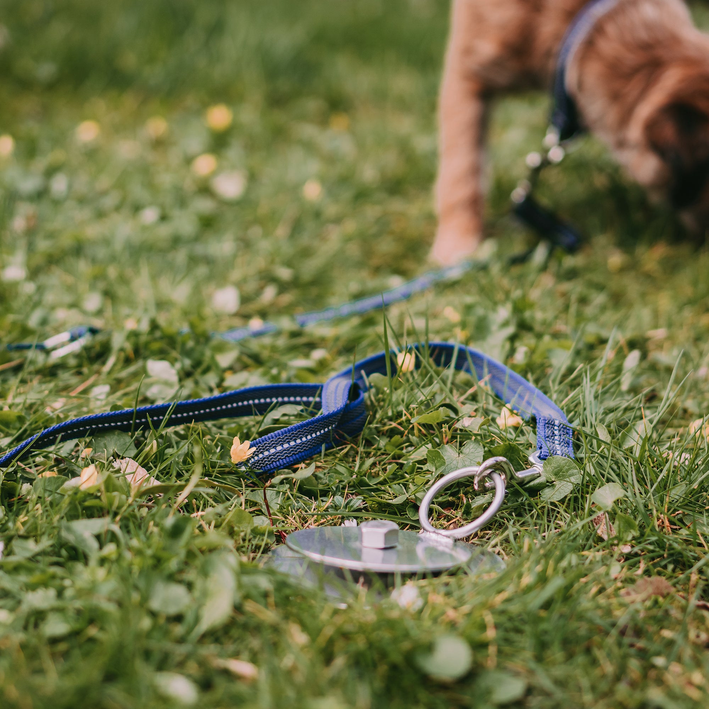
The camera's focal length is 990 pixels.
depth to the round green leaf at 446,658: 0.40 m.
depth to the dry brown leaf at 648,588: 0.44 m.
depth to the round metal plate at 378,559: 0.44 m.
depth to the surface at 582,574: 0.44 m.
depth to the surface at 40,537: 0.46 m.
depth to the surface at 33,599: 0.42 m.
